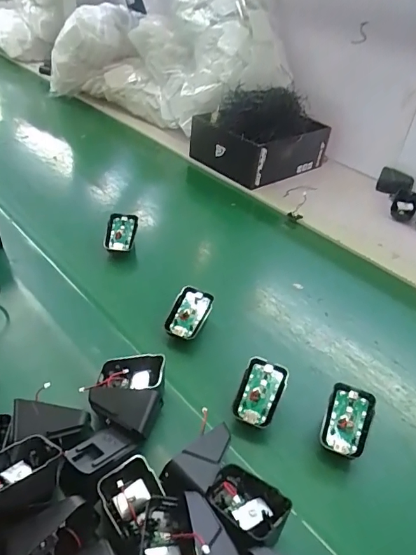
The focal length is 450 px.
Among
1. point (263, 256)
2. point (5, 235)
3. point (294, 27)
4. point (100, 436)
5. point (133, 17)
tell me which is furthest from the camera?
point (133, 17)

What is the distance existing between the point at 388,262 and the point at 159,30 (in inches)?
29.95

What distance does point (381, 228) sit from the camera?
80.7cm

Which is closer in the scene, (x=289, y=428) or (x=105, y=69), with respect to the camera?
(x=289, y=428)

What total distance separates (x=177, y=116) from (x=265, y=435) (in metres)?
0.783

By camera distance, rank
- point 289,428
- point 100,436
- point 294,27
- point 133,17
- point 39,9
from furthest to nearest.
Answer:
point 39,9, point 133,17, point 294,27, point 289,428, point 100,436

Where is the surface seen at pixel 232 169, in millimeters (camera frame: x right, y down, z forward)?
(50, -220, 909)

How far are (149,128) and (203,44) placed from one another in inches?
9.86

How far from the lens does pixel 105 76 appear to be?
1.171 meters

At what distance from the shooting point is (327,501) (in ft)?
1.358

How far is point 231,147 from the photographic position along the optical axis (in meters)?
0.889

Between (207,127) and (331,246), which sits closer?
(331,246)

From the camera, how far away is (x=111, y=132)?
121.7 cm

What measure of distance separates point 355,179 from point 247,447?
70.1 centimetres

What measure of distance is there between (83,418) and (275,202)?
571 millimetres

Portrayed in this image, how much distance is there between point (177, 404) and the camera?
46.9 cm

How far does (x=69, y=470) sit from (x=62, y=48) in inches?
45.32

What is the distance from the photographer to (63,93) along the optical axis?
124.9 cm

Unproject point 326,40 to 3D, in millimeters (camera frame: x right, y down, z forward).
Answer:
(251, -502, 943)

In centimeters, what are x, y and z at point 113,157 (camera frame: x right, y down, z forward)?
(-26.2, -33.3, 123.6)

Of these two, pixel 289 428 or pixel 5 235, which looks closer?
pixel 289 428

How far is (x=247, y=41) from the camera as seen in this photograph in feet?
3.034

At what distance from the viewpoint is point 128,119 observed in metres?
1.170
